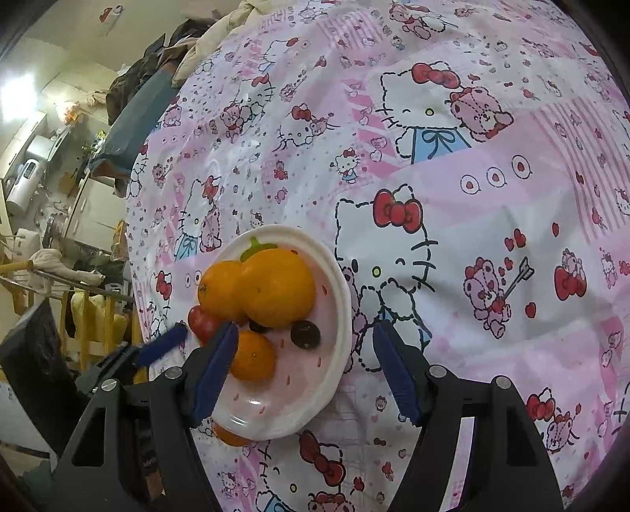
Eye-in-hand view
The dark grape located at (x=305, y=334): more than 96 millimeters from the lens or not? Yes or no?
yes
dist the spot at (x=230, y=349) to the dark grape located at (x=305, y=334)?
82 millimeters
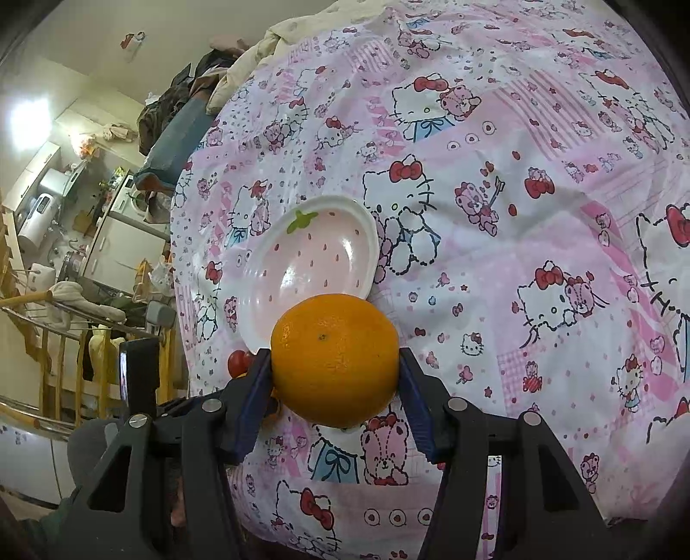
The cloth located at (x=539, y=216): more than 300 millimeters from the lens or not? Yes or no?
no
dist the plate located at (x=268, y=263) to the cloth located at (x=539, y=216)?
316 millimeters
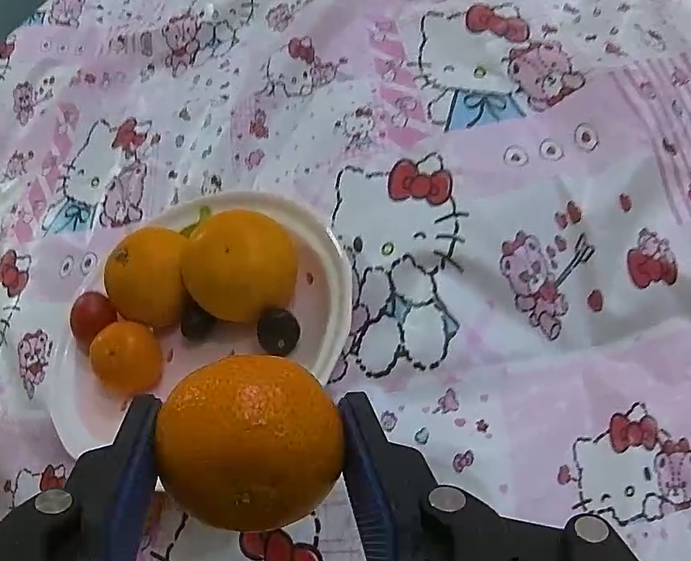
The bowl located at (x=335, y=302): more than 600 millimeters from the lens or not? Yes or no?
no
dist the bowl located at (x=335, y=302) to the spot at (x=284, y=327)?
30 millimeters
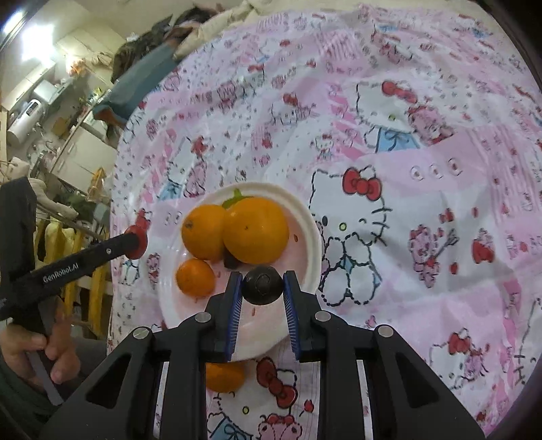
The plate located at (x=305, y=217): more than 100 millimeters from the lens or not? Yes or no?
yes
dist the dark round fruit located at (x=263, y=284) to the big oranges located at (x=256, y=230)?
73 millimeters
